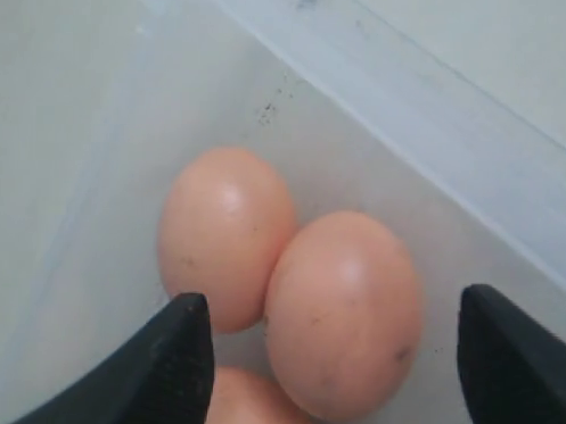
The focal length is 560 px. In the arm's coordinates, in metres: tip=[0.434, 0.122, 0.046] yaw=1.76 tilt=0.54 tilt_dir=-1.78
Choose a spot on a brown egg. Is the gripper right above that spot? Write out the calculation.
Brown egg: at (344, 313)
Going straight down, the gripper lands at: (353, 315)
Error right in the picture ≈ -0.002 m
Error up in the picture ≈ 0.000 m
Picture right, in the arm's axes = (cos(yaw), sin(yaw)) = (cos(1.76), sin(1.76)) = (-0.188, 0.982)
Picture up, in the arm's axes = (-sin(yaw), cos(yaw)) = (-0.982, -0.188)
Move = error right × picture right + error up × picture up = -0.002 × (-0.188, 0.982) + 0.000 × (-0.982, -0.188) = (0.000, -0.002) m
New position = tip + move = (0.434, 0.122) + (0.000, -0.002) = (0.434, 0.120) m
Distance to move = √(0.000² + (-0.002)²) = 0.002 m
Lined up (within 0.02 m)? 0.002 < 0.02, so yes
